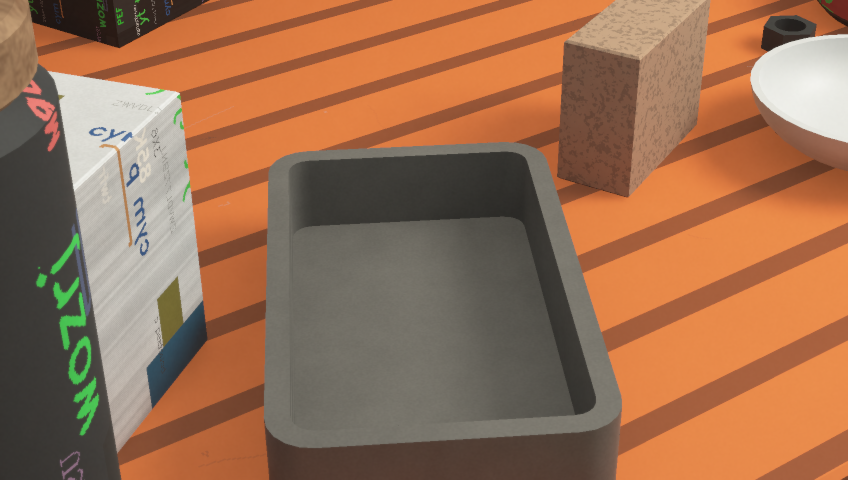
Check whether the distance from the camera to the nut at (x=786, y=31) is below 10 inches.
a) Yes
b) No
b
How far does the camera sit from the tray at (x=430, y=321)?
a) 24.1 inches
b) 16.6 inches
b
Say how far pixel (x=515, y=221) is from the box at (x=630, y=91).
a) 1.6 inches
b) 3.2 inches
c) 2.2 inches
c
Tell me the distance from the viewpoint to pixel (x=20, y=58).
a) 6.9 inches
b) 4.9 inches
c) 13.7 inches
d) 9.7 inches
d
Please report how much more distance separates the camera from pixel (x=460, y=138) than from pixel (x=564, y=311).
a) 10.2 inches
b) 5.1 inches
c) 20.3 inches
b
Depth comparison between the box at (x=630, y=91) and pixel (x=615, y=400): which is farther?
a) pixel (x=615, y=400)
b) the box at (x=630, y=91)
b
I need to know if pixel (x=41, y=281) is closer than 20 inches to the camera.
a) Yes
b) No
a
